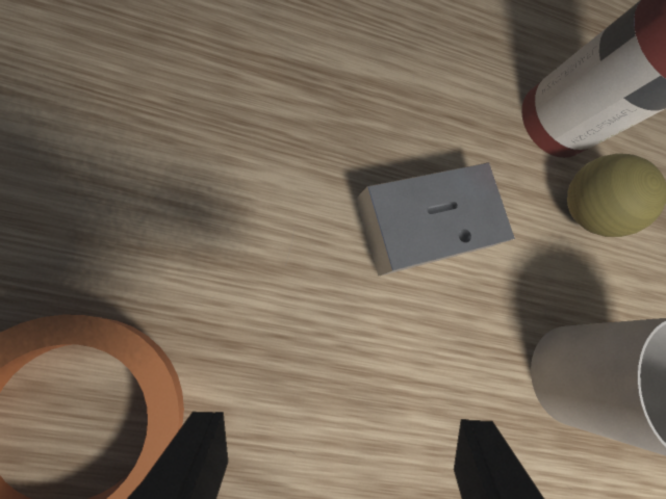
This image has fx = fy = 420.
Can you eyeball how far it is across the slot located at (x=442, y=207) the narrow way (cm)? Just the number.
0.5
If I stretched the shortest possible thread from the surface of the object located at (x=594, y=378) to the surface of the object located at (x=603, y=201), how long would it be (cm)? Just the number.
6.0
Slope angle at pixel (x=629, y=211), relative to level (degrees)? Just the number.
49
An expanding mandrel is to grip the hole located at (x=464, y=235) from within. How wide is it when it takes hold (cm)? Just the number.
0.9
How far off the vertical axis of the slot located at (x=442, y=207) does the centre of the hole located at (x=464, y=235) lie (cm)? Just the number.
2.2
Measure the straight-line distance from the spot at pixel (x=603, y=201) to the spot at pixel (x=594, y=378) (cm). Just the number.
11.3
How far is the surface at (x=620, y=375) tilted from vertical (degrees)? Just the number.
2
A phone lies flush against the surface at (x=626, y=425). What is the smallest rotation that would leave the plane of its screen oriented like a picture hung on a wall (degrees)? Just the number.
2
